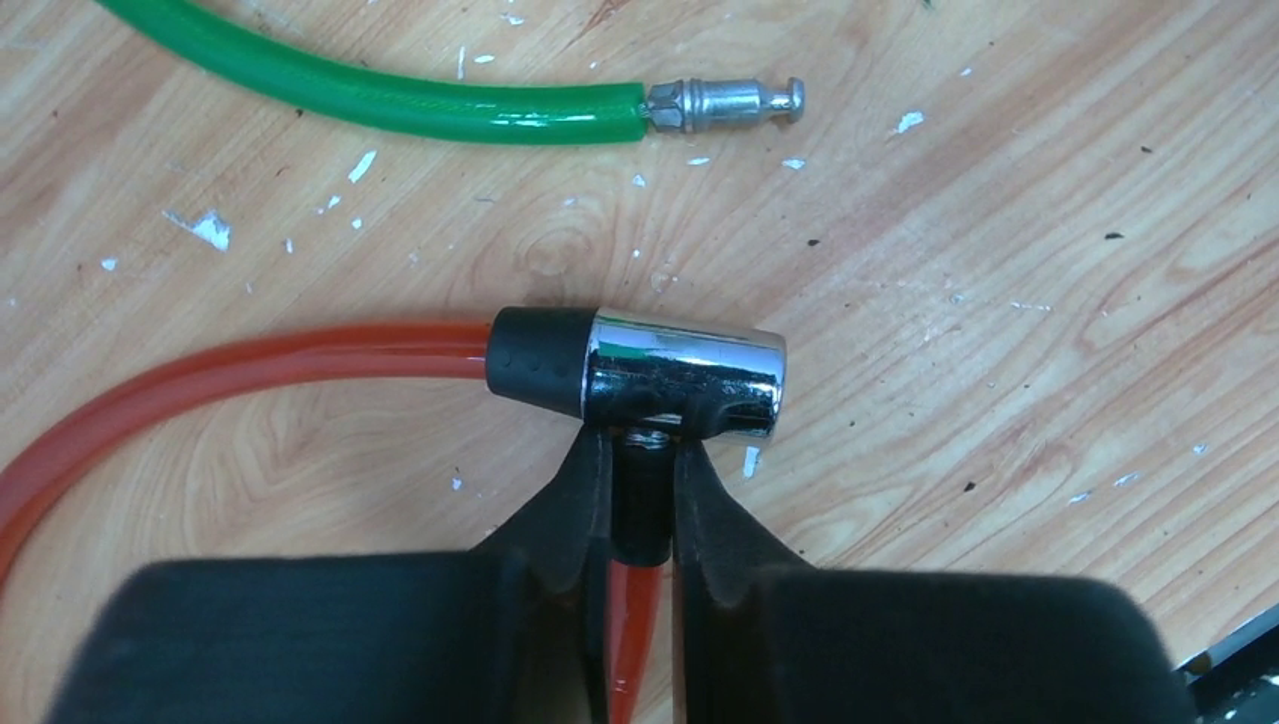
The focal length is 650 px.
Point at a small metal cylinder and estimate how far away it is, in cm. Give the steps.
Location: (685, 377)
Opposite edges: (586, 364), (781, 392)
Span in the image = √((781 - 586)² + (392 - 364)²) = 197 px
Physical span ≈ 3.9 cm
Distance from the camera = focal length · physical span / span in the image = 650 · 3.9 / 197 = 12.9 cm
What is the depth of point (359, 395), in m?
0.16
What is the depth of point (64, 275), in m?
0.16
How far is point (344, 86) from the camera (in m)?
0.14
